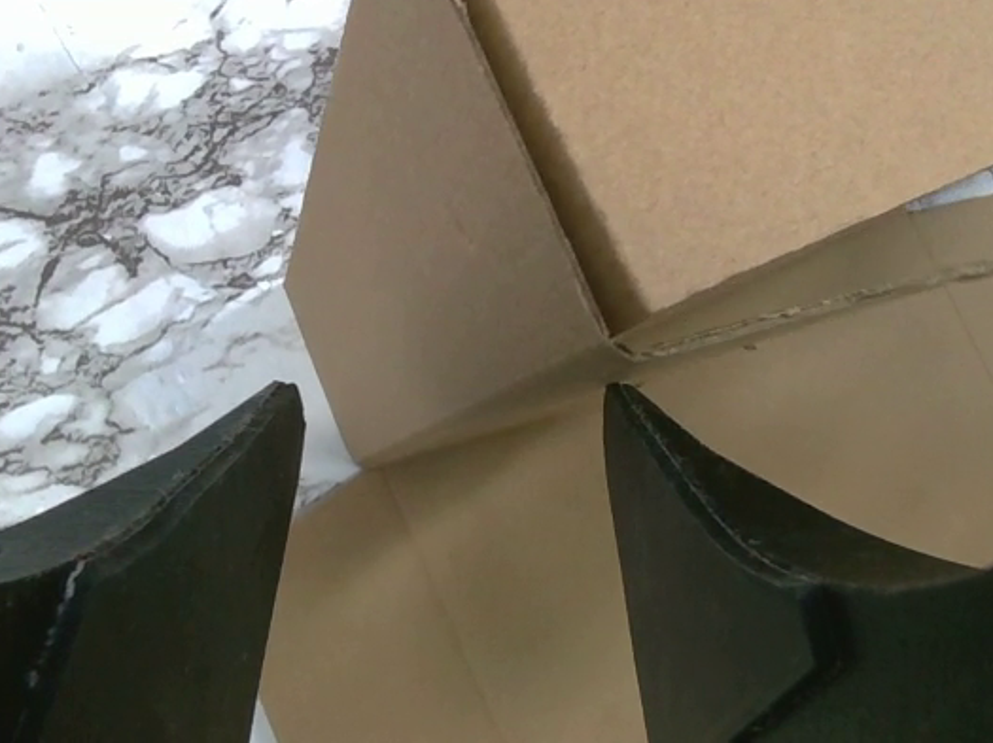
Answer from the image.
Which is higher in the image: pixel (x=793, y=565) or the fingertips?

the fingertips

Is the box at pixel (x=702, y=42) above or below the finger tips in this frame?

above

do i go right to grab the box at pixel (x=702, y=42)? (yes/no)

yes

